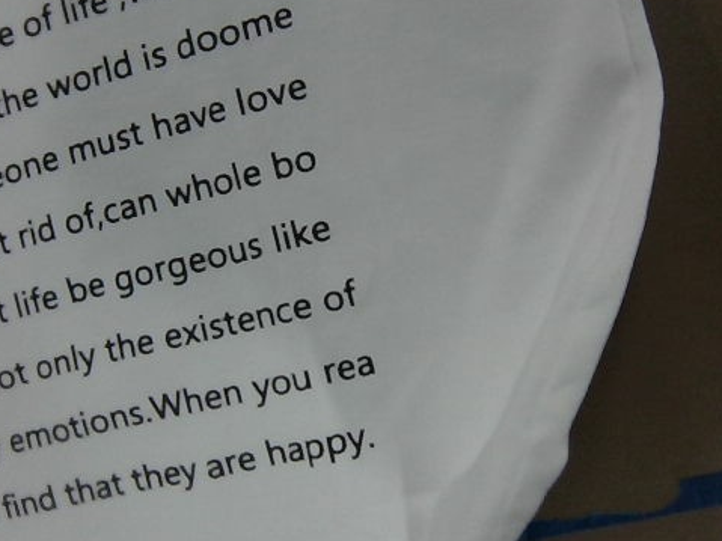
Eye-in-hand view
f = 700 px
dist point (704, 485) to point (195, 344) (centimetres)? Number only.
16.4
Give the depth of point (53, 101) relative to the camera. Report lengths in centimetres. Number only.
23.4
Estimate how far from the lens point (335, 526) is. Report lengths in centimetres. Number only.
22.9
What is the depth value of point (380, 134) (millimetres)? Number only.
214
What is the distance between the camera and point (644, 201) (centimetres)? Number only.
19.6
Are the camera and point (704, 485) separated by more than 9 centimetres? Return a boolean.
true
